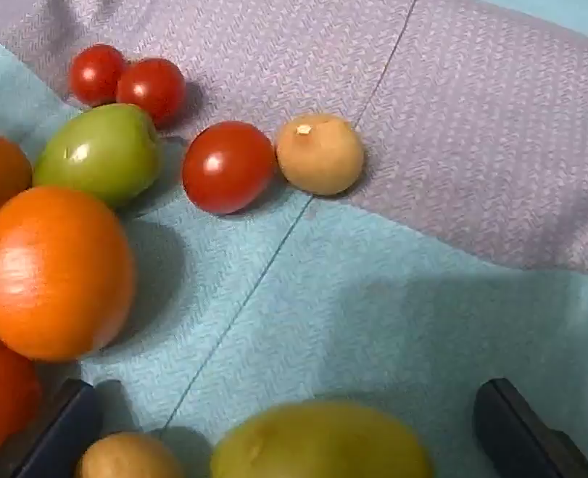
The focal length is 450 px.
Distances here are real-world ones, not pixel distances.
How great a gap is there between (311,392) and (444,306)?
0.045 m

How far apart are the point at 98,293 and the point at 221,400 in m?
0.041

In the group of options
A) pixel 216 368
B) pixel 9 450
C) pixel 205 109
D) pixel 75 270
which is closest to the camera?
pixel 9 450

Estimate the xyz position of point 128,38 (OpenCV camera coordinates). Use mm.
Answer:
(-77, -94, 183)

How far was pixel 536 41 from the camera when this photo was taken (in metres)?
0.156

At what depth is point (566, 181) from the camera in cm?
12.8

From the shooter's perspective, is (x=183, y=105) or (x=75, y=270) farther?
(x=183, y=105)

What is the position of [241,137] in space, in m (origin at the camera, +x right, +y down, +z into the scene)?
(-0.015, -0.030, 0.128)

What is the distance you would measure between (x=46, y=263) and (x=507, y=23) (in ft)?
0.624

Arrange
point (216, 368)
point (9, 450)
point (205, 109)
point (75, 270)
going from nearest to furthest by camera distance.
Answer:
point (9, 450) → point (75, 270) → point (216, 368) → point (205, 109)

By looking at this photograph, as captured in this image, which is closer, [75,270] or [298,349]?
[75,270]

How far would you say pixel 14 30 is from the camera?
16.1 cm

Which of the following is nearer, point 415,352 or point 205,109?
point 415,352

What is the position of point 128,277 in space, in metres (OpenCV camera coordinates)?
(-0.040, 0.009, 0.102)

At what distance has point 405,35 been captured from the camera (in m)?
0.165

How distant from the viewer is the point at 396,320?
0.119 m

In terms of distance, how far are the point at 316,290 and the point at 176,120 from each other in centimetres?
8.6

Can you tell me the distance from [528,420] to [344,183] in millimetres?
87

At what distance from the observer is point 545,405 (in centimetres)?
9.5

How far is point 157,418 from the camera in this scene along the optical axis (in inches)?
4.11

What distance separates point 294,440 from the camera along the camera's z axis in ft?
0.256

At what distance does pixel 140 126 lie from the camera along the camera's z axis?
5.02 inches

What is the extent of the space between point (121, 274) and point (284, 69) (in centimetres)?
10.9
